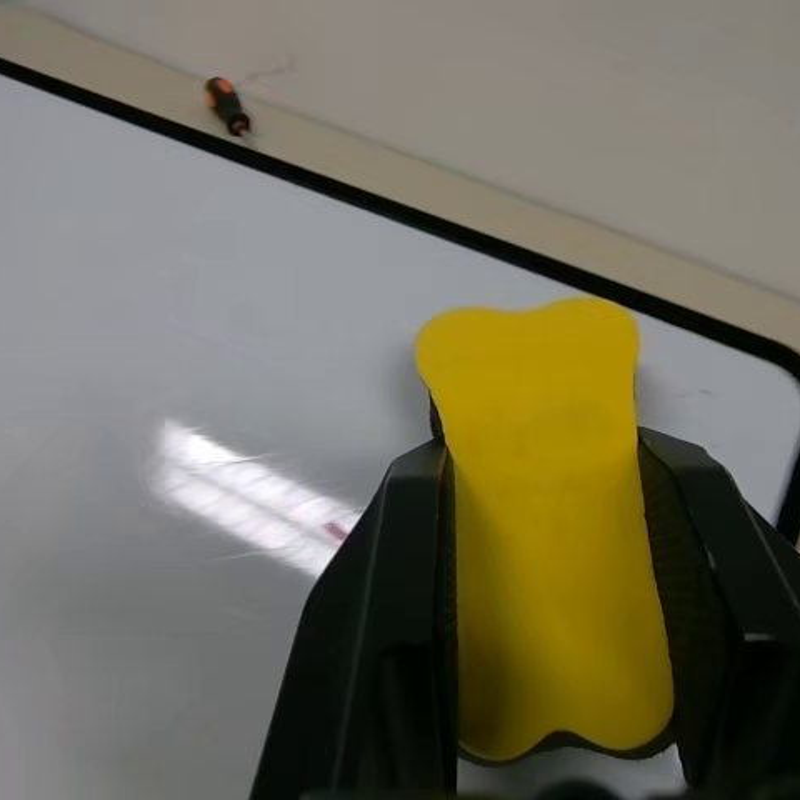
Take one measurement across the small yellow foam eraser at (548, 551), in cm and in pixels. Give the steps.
True size ≈ 6.1 cm
Endpoints: (523, 310), (567, 732)
Apparent size = √((567 - 523)² + (732 - 310)²) = 424 px
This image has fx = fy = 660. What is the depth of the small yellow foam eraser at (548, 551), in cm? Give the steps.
Depth = focal length × true size / apparent size = 660 × 6.1 / 424 = 9.5 cm
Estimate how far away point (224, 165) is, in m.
0.142
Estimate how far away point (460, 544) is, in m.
0.090
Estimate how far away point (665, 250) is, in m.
0.142
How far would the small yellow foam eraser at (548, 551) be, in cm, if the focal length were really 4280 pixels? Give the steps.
Depth = focal length × true size / apparent size = 4280 × 6.1 / 424 = 61.6 cm
